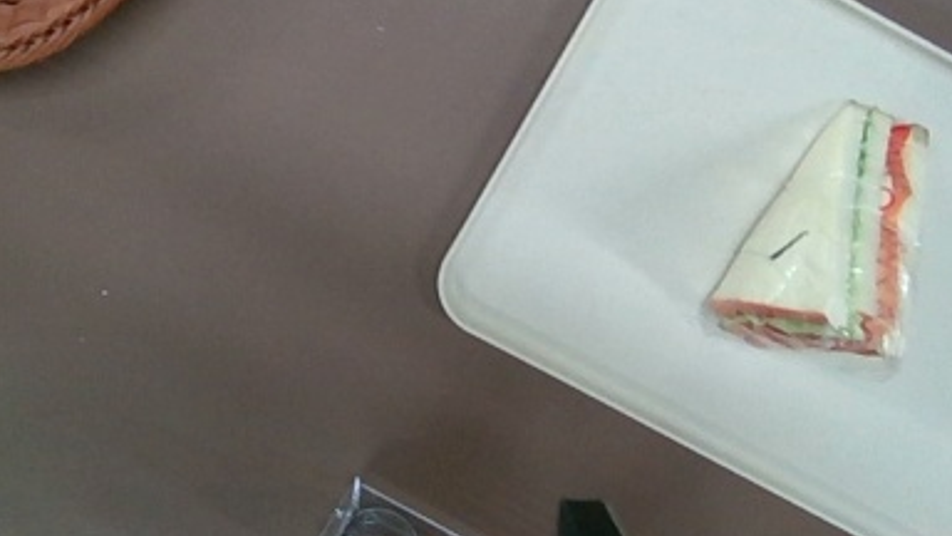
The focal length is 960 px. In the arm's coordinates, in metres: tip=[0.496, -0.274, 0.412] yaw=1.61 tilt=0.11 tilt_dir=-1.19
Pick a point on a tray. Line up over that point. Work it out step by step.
Tray: pixel (596, 217)
Where the gripper would land: (401, 149)
Error right in the picture ≈ 0.113 m
Error up in the picture ≈ -0.039 m
Picture right, in the arm's axes = (cos(yaw), sin(yaw)) = (cos(1.61), sin(1.61)) = (-0.039, 0.999)
Picture up, in the arm's axes = (-sin(yaw), cos(yaw)) = (-0.999, -0.039)
Move = error right * picture right + error up * picture up = 0.113 * (-0.039, 0.999) + (-0.039) * (-0.999, -0.039) = (0.035, 0.114) m
Target = tip + move = (0.496, -0.274) + (0.035, 0.114) = (0.531, -0.160) m
Length of the move = sqrt(0.035^2 + 0.114^2) = 0.119 m
Lined up to begin with (within 0.02 m)? 0.119 >= 0.02, so no
